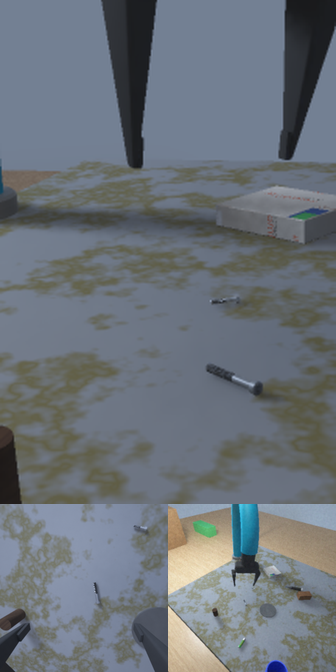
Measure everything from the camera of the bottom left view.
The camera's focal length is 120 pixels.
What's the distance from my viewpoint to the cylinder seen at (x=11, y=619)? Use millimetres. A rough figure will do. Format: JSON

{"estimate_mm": 224}

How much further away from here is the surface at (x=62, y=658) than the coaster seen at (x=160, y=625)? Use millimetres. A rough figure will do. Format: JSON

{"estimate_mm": 59}

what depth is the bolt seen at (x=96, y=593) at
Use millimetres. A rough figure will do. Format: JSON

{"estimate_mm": 215}

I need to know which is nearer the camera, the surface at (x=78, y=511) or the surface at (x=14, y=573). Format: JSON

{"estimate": "surface at (x=78, y=511)"}

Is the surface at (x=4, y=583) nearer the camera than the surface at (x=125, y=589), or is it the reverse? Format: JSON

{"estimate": "surface at (x=125, y=589)"}

